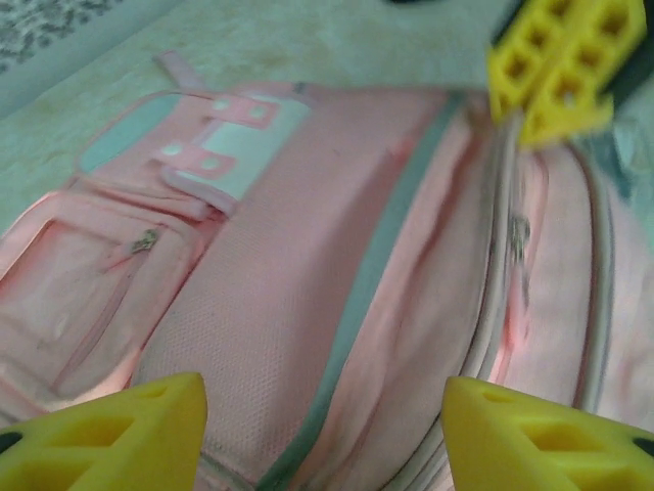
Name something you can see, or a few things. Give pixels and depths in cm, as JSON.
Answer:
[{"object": "backpack", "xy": [287, 307], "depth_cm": 18.5}]

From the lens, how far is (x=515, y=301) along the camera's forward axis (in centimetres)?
14.5

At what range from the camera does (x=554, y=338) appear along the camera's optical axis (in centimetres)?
14.6

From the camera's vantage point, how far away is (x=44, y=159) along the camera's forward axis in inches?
17.32

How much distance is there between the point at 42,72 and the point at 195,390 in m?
0.586

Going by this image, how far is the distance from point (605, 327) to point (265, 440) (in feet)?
0.444

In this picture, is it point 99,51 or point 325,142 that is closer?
point 325,142

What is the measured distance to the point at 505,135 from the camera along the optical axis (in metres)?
0.163

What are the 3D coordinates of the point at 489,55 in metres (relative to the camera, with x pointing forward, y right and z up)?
(0.168, 0.072, 0.081)

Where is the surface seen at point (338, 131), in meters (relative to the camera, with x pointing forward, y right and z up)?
(0.247, 0.011, 0.072)

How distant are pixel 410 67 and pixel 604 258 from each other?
381 mm

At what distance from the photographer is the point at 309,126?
10.31 inches

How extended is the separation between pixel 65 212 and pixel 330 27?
42.4 centimetres

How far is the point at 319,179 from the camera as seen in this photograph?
22.7 cm

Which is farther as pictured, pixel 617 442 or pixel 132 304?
pixel 132 304

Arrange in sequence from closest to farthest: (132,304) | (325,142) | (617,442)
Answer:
(617,442), (132,304), (325,142)

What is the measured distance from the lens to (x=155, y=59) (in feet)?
1.727

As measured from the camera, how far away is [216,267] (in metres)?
0.205
